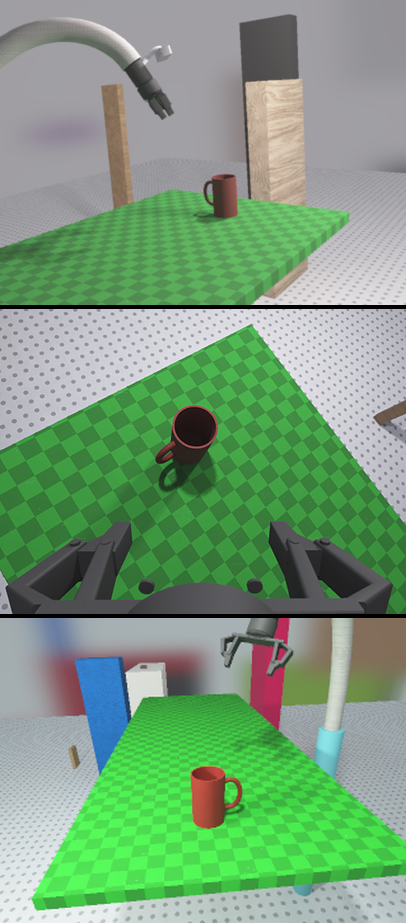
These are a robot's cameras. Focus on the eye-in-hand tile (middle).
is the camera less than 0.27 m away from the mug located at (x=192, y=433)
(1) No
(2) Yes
(1) No

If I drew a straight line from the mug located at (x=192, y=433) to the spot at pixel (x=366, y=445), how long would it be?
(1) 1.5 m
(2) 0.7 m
(1) 1.5 m

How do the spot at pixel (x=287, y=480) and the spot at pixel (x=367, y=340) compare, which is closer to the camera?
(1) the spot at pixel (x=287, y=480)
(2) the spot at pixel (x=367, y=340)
(1) the spot at pixel (x=287, y=480)

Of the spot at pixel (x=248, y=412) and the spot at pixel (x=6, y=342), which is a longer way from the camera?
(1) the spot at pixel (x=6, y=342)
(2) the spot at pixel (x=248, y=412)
(1) the spot at pixel (x=6, y=342)

